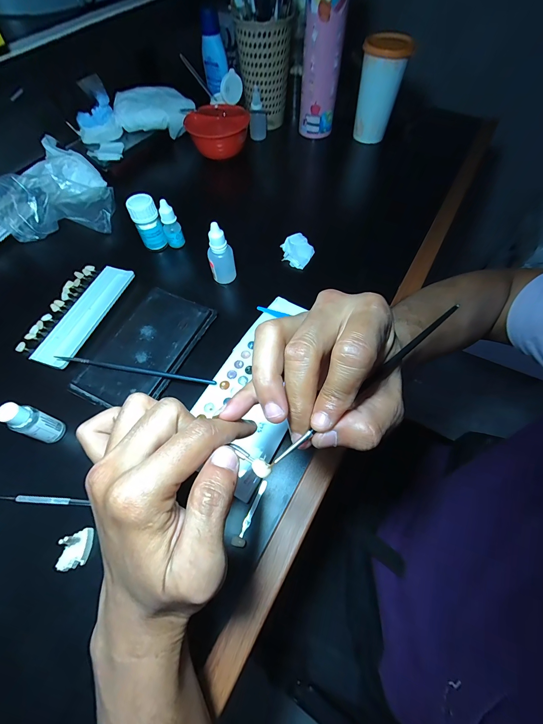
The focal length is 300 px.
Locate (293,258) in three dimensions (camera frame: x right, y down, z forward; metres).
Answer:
(0.029, -0.138, 0.398)

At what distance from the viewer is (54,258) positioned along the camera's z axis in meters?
0.452

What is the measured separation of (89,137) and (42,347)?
0.399 metres

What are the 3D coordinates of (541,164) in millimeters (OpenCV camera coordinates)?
(730, -535, 805)

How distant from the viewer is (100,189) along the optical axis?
457 mm

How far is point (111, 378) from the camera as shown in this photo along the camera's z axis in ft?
1.015

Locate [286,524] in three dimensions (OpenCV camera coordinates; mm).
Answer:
(13, 139, 254)

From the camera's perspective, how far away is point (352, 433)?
162 millimetres

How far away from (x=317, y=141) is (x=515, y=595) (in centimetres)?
68.6

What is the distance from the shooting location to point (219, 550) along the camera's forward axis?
14.0 cm

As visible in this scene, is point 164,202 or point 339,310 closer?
point 339,310

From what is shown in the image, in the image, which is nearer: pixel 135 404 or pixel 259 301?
pixel 135 404

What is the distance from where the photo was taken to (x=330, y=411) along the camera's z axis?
0.520ft

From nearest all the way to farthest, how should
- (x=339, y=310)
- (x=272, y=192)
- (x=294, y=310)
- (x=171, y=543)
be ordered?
(x=171, y=543) < (x=339, y=310) < (x=294, y=310) < (x=272, y=192)

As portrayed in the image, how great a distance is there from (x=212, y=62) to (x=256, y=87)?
86 mm

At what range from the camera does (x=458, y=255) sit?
48.39 inches

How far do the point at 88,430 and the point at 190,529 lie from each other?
0.096 meters

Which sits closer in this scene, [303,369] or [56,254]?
[303,369]

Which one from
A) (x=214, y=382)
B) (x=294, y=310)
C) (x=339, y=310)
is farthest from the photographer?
(x=294, y=310)

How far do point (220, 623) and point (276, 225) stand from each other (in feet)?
2.159

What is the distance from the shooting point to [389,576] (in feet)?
1.334

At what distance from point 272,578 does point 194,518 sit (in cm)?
13.9

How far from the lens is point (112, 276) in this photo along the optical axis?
1.279ft
